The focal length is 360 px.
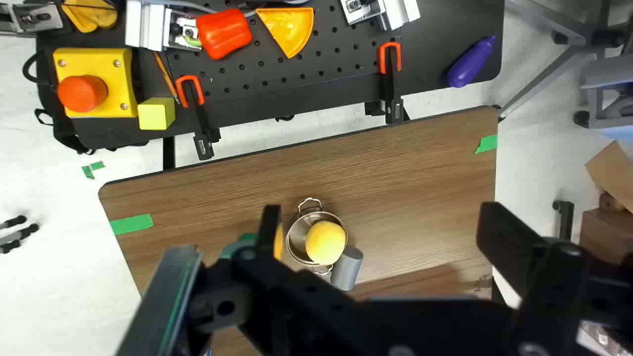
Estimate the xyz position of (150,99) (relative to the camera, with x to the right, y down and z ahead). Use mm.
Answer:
(-211, -100, 457)

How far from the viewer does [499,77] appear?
1.326m

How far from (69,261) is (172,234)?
3.436 feet

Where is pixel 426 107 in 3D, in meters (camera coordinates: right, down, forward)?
(0.395, -0.264, 1.322)

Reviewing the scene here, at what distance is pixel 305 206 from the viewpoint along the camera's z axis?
0.593 meters

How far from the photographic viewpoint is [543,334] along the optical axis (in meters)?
0.075

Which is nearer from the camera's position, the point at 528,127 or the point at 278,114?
the point at 278,114

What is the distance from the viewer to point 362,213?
0.615m

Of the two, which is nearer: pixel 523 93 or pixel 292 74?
pixel 292 74

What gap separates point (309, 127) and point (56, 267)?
106.3 cm

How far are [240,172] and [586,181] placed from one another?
1633mm

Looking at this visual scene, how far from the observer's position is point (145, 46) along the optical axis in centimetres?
43.5

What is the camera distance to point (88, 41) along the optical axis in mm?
452

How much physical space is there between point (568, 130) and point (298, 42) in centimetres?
143.7

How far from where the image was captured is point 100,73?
41.5 cm

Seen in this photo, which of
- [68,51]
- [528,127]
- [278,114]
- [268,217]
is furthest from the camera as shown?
[528,127]

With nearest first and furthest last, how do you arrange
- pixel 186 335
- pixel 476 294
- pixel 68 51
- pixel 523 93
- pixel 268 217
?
1. pixel 186 335
2. pixel 268 217
3. pixel 68 51
4. pixel 476 294
5. pixel 523 93

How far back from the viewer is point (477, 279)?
2.328 ft

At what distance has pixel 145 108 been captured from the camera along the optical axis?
41.9 centimetres

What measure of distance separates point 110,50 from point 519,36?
1.336 metres

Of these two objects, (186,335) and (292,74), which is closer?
(186,335)

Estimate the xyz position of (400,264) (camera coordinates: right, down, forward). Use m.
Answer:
(0.152, 0.157, 0.668)

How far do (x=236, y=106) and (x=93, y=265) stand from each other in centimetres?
119.8
